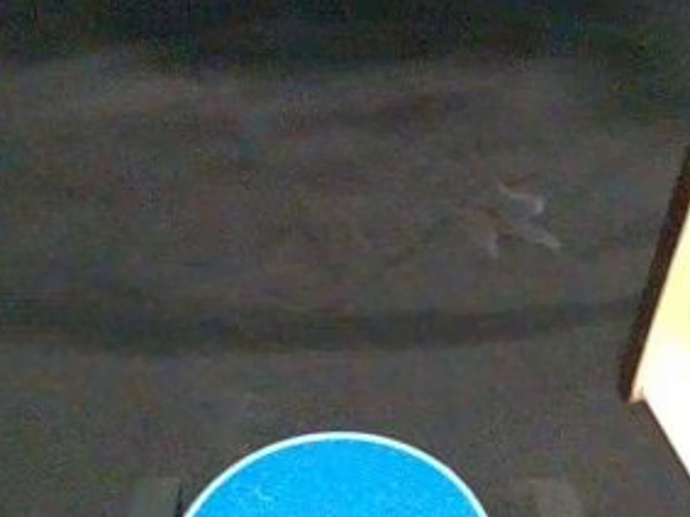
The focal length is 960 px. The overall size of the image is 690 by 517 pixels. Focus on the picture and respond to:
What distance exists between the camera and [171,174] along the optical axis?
0.30 m

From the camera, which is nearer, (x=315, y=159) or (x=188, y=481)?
(x=188, y=481)

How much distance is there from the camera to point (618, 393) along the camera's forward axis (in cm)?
24.1

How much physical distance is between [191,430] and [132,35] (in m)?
0.17

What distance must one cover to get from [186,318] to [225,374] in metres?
0.02

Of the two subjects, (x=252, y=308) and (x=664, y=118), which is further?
(x=664, y=118)

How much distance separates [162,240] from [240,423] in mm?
67

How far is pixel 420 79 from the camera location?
32.5cm

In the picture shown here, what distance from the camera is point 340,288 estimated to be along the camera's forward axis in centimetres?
26.6

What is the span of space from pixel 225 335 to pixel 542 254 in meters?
0.09

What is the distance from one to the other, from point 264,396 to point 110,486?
0.04m

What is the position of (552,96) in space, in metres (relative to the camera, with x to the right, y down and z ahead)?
(0.068, -0.054, 0.317)

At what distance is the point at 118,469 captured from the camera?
0.23 m

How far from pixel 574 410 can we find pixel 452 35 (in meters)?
0.16

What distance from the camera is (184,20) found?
0.35m

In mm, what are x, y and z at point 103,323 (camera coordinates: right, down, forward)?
(-66, 17, 260)

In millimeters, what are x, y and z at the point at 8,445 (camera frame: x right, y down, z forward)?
(-83, 46, 235)

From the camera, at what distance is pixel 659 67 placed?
32.6 centimetres

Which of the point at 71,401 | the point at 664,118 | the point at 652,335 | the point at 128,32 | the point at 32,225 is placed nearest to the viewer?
the point at 652,335

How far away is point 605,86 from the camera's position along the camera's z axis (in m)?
0.32

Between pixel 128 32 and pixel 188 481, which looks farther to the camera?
pixel 128 32

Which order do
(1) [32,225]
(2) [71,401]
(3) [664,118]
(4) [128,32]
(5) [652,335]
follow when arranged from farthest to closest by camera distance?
(4) [128,32] > (3) [664,118] > (1) [32,225] > (2) [71,401] > (5) [652,335]

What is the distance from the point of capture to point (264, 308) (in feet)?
0.86
